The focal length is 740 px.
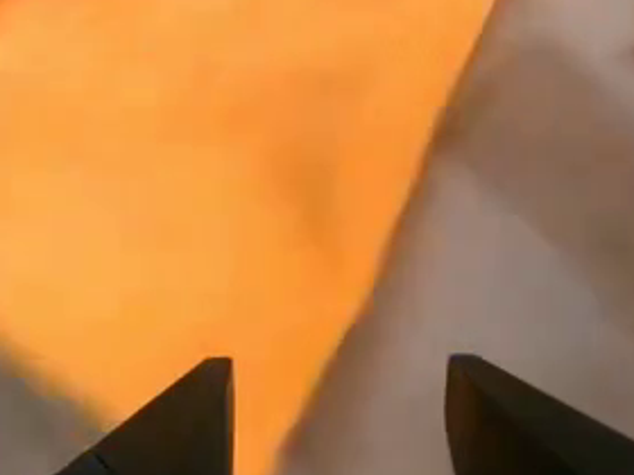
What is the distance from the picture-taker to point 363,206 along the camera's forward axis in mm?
194

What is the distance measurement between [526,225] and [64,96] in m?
0.15

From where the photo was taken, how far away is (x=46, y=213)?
218 millimetres

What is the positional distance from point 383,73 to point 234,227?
5.8 centimetres

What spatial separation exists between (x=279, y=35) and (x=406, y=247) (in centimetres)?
7.3

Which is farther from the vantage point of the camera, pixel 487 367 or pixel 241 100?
pixel 241 100

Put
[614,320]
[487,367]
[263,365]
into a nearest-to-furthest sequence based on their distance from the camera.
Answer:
1. [487,367]
2. [614,320]
3. [263,365]

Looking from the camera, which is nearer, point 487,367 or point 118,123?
point 487,367

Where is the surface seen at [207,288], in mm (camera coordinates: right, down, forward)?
(-31, 14, 203)

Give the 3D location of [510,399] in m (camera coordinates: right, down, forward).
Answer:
(0.023, 0.019, 0.088)

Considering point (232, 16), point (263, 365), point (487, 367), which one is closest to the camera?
point (487, 367)

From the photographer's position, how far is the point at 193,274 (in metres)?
0.20

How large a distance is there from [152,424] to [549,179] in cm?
12.8

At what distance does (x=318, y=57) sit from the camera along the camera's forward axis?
0.678 ft

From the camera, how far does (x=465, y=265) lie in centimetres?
18.3

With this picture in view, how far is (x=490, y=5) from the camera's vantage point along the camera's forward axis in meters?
0.19

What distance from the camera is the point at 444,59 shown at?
19.3 cm

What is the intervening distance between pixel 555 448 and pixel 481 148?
0.12 meters

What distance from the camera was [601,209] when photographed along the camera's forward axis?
0.568 ft

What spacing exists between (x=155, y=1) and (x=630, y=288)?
160mm

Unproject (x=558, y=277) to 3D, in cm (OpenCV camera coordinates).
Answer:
(5.6, 0.9, 17.4)

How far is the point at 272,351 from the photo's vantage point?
0.19m

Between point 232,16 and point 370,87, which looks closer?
point 370,87
